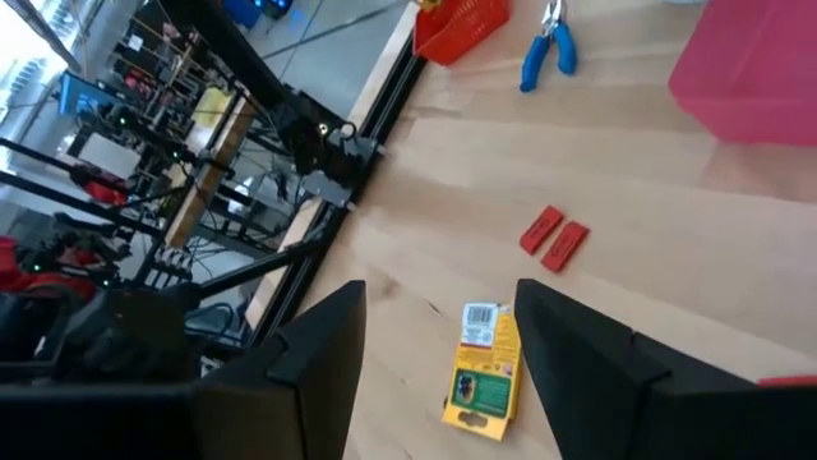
Would shoving the pink-red bin at (x=744, y=74) leftward bring it closer to the middle of the picture?

Yes.

For the slowest grab of the pink-red bin at (x=744, y=74), should the gripper parked at the right or left edge of the picture be used?

Left.

